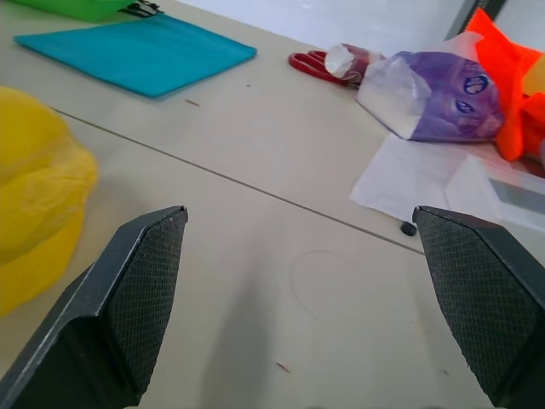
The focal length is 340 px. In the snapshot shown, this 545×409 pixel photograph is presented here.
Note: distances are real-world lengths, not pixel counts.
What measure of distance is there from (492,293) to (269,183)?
170 millimetres

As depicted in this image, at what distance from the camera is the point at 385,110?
36.4 centimetres

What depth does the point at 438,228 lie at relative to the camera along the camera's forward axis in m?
0.090

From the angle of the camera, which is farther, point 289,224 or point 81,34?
point 81,34

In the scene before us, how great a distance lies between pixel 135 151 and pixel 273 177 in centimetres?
9.4

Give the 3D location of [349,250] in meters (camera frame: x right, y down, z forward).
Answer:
(0.047, 0.027, 0.193)

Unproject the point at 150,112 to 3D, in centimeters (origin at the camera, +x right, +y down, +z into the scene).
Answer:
(-9.4, -7.4, 26.8)

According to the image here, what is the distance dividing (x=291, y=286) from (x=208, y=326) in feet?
0.148

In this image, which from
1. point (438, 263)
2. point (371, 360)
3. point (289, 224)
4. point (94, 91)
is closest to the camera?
point (438, 263)

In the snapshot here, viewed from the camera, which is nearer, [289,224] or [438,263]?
[438,263]

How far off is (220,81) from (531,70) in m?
0.323

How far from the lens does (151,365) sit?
72 millimetres

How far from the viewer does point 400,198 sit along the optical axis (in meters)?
0.253

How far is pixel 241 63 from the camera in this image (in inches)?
17.79

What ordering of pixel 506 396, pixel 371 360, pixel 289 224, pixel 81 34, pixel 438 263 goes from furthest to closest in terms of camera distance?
pixel 81 34 → pixel 289 224 → pixel 371 360 → pixel 438 263 → pixel 506 396

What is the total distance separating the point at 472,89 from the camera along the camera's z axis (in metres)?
0.350

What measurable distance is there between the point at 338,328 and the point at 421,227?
68mm

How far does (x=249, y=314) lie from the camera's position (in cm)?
14.2

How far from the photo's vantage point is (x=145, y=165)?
209 mm

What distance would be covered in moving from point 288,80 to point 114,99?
238 mm

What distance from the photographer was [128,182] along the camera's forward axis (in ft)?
0.630

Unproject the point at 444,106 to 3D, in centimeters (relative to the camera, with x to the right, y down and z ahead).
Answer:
(18.6, -10.3, 35.2)

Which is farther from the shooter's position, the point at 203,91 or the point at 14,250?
the point at 203,91
